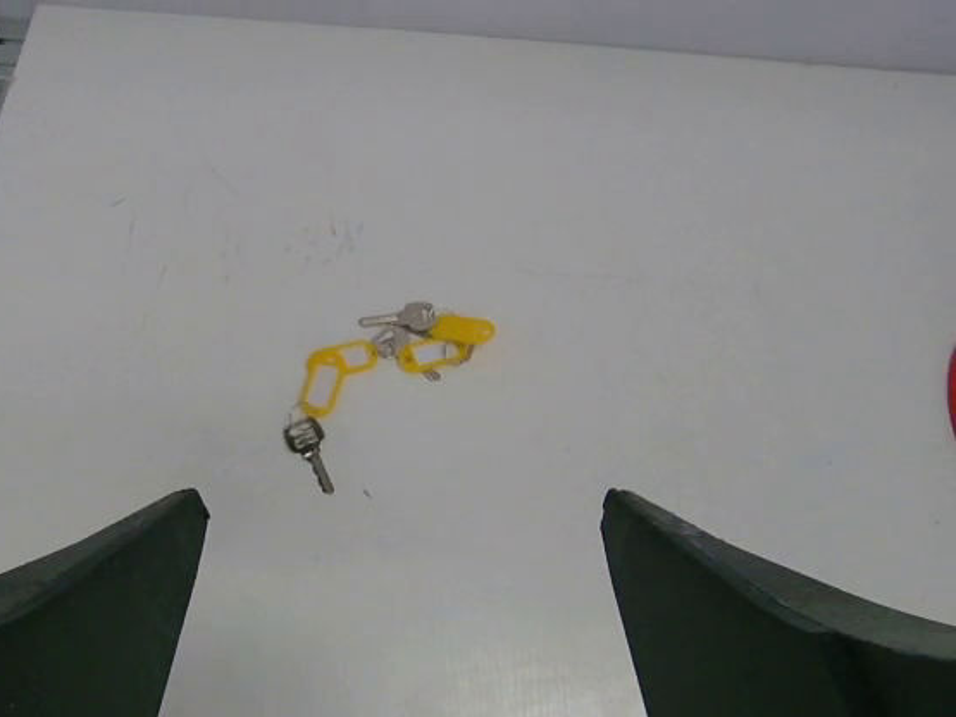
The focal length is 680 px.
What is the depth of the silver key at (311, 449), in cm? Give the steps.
True span ≈ 5.2 cm
Edges: (297, 420), (332, 491)
Span in the image = √((332 - 297)² + (491 - 420)²) = 79 px
Depth = focal length · true span / span in the image = 680 · 5.2 / 79 = 44.8 cm
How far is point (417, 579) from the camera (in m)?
0.405
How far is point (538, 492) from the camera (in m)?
0.433
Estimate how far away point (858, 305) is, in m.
0.514
